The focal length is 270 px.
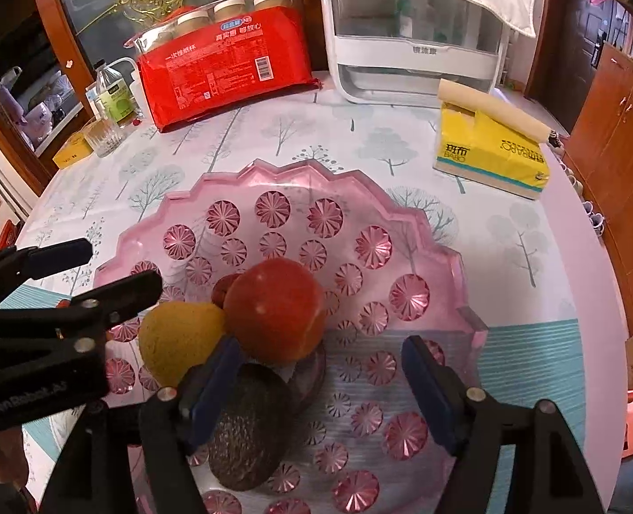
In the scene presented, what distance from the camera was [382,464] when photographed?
0.112 meters

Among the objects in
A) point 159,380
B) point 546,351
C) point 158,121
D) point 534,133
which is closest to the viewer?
point 159,380

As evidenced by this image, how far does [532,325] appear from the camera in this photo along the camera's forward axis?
0.174m

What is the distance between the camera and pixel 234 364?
0.339 ft

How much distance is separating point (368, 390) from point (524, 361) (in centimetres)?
13.7

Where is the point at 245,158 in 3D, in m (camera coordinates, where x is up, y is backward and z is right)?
(0.124, -0.320, -0.090)

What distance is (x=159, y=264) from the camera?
19.9cm

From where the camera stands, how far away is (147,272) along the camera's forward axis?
11.3cm

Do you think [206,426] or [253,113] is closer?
[206,426]

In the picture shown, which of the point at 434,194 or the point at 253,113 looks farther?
the point at 253,113

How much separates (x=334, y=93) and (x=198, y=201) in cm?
31.6

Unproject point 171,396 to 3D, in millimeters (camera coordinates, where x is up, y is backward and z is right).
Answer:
(-44, -70, -47)

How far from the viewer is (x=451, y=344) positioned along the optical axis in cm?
12.9

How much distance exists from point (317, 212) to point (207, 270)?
0.103 m

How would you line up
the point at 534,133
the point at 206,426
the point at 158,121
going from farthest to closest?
the point at 158,121 → the point at 534,133 → the point at 206,426

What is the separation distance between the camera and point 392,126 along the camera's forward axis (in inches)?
12.80

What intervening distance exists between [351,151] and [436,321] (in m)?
0.230

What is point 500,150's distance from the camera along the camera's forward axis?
21.7cm

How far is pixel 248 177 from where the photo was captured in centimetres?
20.4

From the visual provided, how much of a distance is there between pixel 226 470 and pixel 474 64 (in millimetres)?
485

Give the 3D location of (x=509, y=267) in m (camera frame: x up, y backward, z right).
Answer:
(-0.008, -0.205, 0.178)

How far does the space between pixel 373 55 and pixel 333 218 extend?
25.2 cm

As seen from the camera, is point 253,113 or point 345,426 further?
point 253,113
